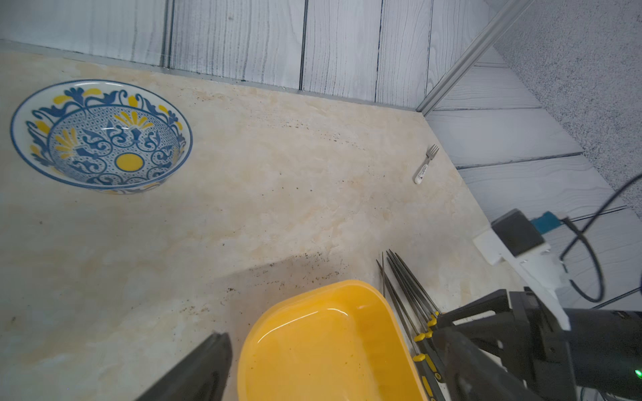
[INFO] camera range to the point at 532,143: 21.7 inches
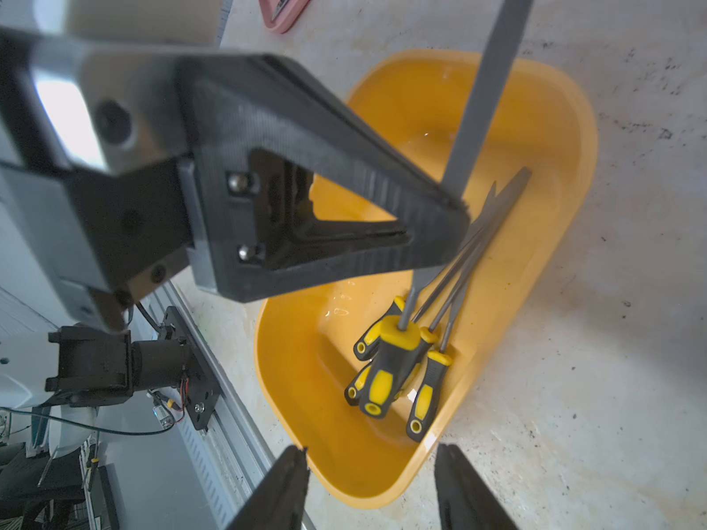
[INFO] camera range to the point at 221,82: 2.6 inches
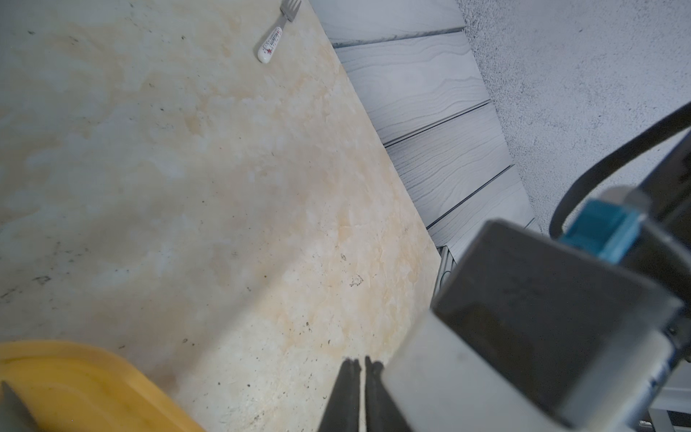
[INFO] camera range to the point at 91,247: 6.3 inches
